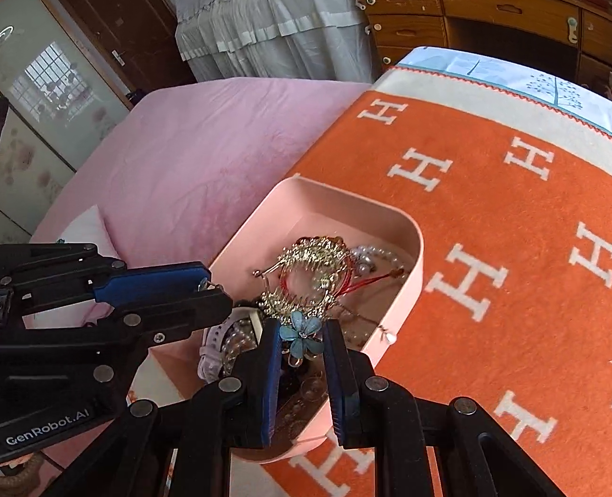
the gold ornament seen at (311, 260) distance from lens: 21.7 cm
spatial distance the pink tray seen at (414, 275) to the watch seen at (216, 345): 14.6 cm
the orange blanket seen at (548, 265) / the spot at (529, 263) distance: 1.7 cm
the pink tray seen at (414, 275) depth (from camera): 15.4 cm
